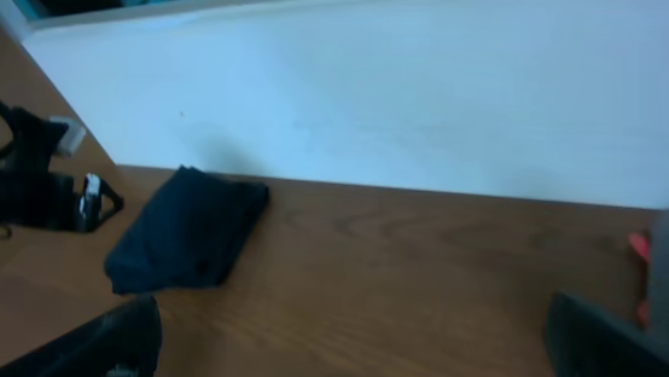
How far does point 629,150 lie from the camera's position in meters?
0.531

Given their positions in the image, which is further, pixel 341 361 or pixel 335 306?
pixel 335 306

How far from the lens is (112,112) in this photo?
3.034 ft

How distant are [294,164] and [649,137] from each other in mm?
596

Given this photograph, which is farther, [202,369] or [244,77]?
[244,77]

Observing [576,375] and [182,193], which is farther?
[182,193]

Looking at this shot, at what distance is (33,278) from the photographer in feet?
2.716

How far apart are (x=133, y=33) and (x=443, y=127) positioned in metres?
0.584

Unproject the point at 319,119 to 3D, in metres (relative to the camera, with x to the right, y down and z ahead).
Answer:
(-0.026, -0.125, 0.705)

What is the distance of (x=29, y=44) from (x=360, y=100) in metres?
0.751

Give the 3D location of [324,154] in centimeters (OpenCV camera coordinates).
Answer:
(-1.9, -6.7, 76.3)

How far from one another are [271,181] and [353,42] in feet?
1.302

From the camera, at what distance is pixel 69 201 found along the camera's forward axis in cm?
44.4

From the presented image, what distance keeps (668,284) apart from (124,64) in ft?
3.164

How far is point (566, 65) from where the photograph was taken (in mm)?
485

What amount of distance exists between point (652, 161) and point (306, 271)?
54.6cm

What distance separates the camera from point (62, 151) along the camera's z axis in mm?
463

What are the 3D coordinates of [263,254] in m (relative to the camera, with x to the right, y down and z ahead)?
(-0.128, 0.119, 0.720)

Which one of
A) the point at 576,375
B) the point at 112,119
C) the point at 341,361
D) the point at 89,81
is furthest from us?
the point at 112,119

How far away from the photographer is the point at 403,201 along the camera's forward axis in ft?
2.396

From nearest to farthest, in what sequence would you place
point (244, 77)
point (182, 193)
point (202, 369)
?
point (202, 369) < point (244, 77) < point (182, 193)

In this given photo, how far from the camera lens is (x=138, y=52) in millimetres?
754

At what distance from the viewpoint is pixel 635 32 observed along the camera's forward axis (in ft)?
1.419
